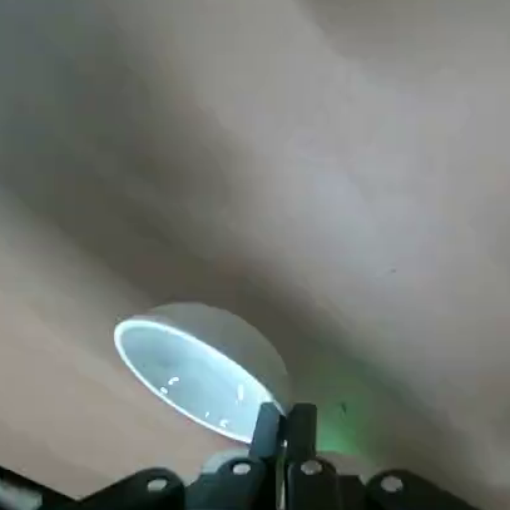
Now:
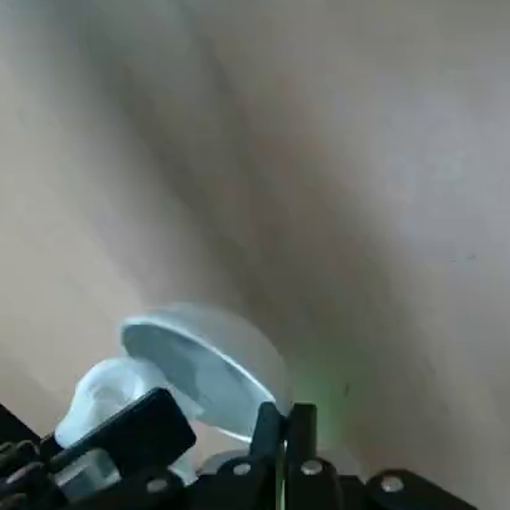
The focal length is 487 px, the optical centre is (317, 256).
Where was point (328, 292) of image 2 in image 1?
[288, 330]
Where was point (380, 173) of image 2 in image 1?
[283, 223]
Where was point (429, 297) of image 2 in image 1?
[372, 313]
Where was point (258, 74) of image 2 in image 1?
[149, 170]
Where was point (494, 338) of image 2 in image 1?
[443, 333]
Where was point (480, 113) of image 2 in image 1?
[340, 154]
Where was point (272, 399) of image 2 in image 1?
on the gripper
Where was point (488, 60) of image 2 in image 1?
[326, 112]
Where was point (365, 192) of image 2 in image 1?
[278, 241]
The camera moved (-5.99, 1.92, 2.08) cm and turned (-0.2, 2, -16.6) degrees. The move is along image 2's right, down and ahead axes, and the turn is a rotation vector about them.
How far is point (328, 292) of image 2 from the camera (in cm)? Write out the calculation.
Match in image 1: (288, 330)
Lens distortion: small
With the camera's turn undone = (288, 330) rotated by (0.2, -2, 16.6) degrees = (251, 315)
Disparity in x = 251 - 328 = -77 px
Pixels from centre = 251 - 317 = -66 px
Depth = (focal length * move right - pixels from centre * move ahead) / disparity = (487 * (-5.99) - (-66) * 2.08) / (-77) = (-2917.13 - (-137.28)) / (-77) = -2779.85 / (-77) = 36.1 cm
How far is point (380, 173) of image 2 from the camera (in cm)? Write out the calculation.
Match in image 1: (283, 223)
Lens distortion: small
With the camera's turn undone = (283, 223) rotated by (0.2, -2, 16.6) degrees = (277, 210)
Disparity in x = 277 - 380 = -103 px
Pixels from centre = 277 - 317 = -40 px
Depth = (focal length * move right - pixels from centre * move ahead) / disparity = (487 * (-5.99) - (-40) * 2.08) / (-103) = (-2917.13 - (-83.2)) / (-103) = -2833.93 / (-103) = 27.5 cm
